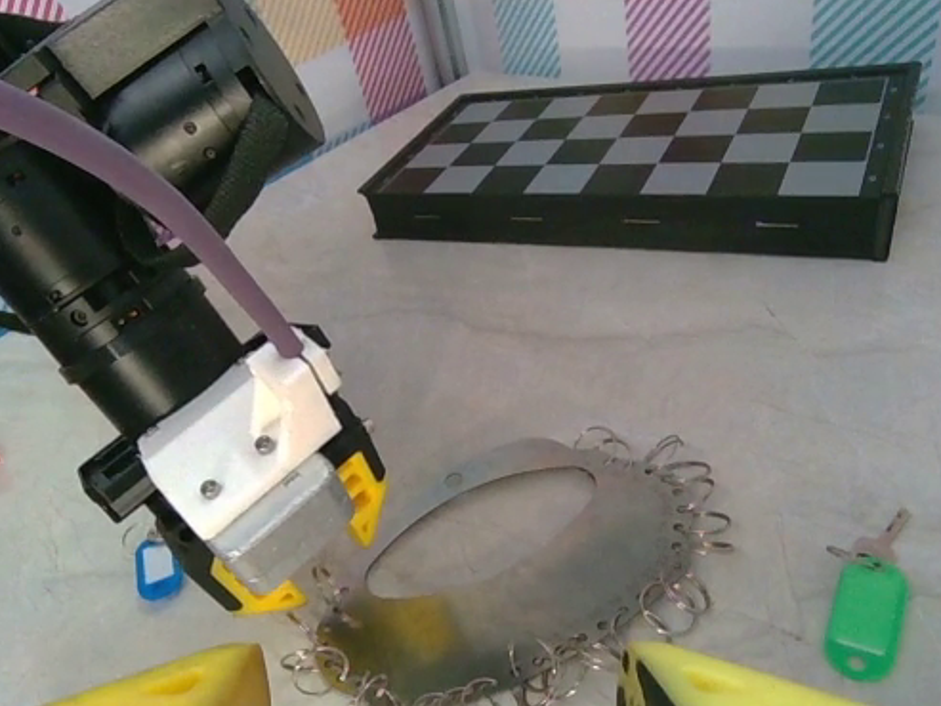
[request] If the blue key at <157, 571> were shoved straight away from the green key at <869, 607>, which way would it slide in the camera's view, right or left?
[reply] Left.
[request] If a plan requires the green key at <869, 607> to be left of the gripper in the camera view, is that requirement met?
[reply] No.
